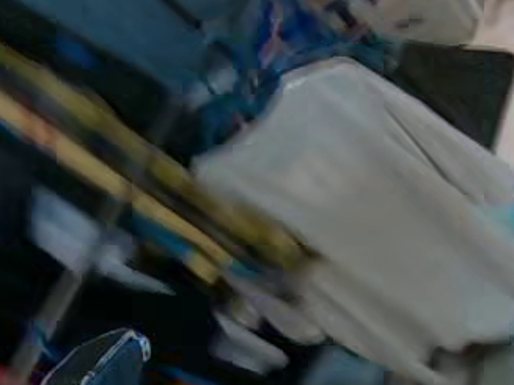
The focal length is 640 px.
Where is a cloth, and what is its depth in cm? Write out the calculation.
Location: (379, 184)
Opposite edges: (300, 297), (470, 141)
Apparent size = sqrt((470 - 300)^2 + (297 - 141)^2) = 231 px
Actual size: about 35.0 cm
Distance = focal length * actual size / apparent size = 640 * 35.0 / 231 = 97.0 cm
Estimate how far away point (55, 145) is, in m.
0.759
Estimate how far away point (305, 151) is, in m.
0.908
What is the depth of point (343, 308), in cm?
101.9
